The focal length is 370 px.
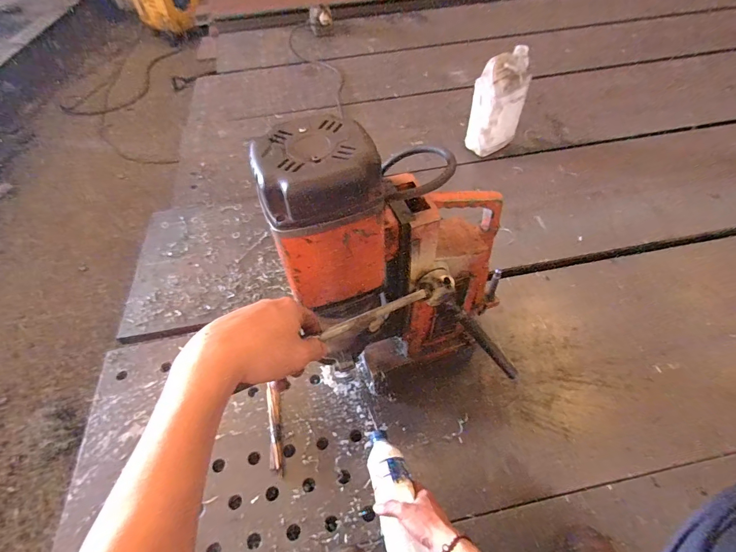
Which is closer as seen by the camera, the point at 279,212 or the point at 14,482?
the point at 279,212

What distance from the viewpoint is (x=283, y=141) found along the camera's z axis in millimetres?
407

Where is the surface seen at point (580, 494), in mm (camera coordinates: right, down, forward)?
(381, 392, 665)

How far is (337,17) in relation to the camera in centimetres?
188.3

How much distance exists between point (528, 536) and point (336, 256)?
23.09 inches

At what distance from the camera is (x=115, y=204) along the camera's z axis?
2.32m

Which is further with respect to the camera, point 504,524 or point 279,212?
point 504,524

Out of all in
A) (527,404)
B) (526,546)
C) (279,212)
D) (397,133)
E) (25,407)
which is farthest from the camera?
(25,407)

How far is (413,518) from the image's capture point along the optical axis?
53.5 cm

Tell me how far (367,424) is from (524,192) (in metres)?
0.80

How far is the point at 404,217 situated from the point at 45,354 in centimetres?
193.1

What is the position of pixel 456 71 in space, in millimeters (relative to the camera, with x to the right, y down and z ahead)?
(409, -951, 1719)

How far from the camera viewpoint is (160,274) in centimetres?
102.9

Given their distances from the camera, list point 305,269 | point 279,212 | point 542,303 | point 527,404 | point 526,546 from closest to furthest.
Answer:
1. point 279,212
2. point 305,269
3. point 526,546
4. point 527,404
5. point 542,303

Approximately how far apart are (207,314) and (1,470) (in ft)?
3.97

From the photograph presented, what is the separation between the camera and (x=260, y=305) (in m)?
0.32

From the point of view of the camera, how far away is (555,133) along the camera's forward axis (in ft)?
4.67

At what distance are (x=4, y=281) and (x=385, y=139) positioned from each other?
2.08 m

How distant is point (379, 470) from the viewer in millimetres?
635

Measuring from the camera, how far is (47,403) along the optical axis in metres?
1.47

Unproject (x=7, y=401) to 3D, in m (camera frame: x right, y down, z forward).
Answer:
(-1.475, 0.512, 1.515)

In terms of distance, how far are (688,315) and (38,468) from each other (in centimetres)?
219.9
